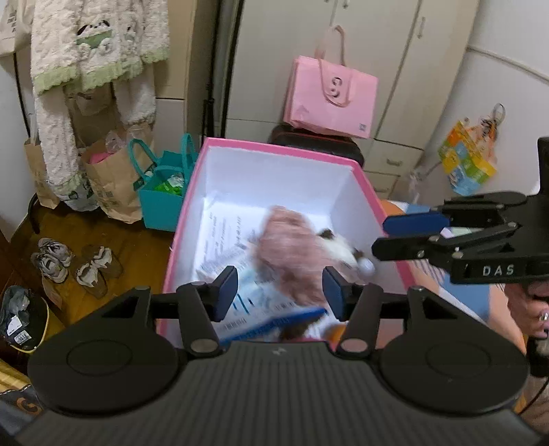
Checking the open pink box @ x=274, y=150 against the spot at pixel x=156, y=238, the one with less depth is the open pink box @ x=274, y=150.
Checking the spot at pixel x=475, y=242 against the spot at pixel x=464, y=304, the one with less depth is the spot at pixel x=475, y=242.
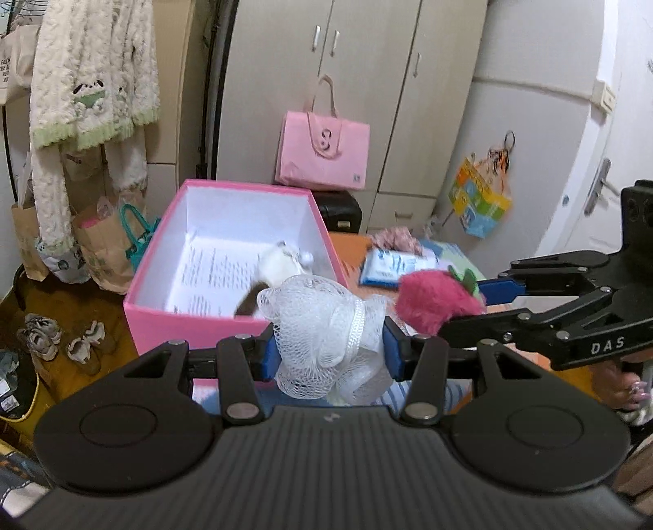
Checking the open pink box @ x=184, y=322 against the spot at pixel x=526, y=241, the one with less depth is the open pink box @ x=184, y=322.
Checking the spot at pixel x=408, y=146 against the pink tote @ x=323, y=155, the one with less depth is the pink tote @ x=323, y=155.
